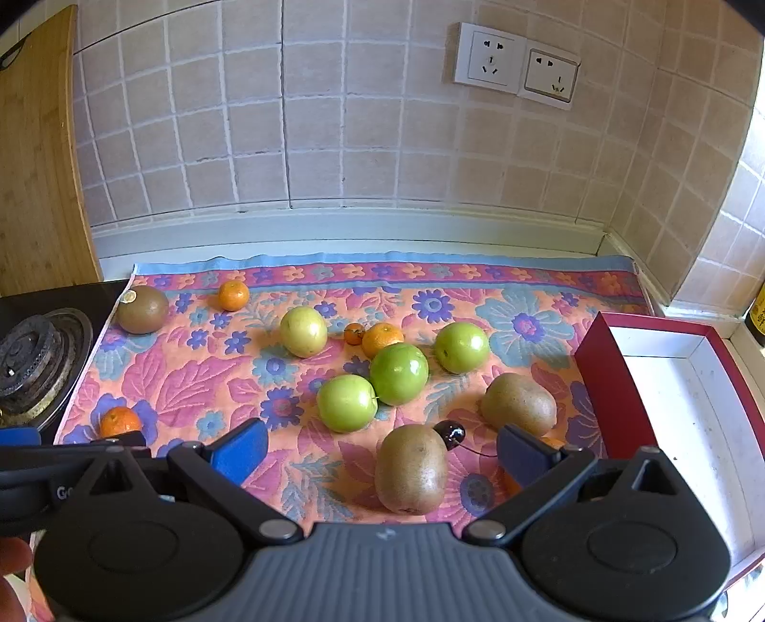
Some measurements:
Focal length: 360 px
<question>With the gripper opened to 2 cm, will the yellow-green apple located at (303,330) fit between the fingers? (Y/N)</question>
<answer>N</answer>
<question>Depth reading at the dark cherry located at (452,433) in centimetres?</question>
<answer>around 27.8 cm</answer>
<question>Which has more distance from the camera: the kiwi located at (410,469) or the yellow-green apple located at (303,330)?</question>
<answer>the yellow-green apple</answer>
<question>How far is the kiwi located at (410,469) located from the dark cherry located at (452,433) in centimetres?</question>
<answer>around 6.5 cm</answer>
